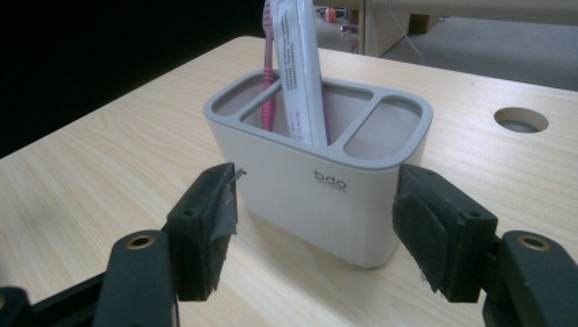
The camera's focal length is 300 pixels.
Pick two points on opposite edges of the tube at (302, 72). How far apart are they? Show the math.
Actual span ≈ 3.0 cm
Edges: (279, 75), (319, 71)
Span in the image = √((319 - 279)² + (75 - 71)²) = 40 px
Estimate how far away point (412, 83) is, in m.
0.41
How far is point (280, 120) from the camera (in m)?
0.24
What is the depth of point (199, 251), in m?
0.07
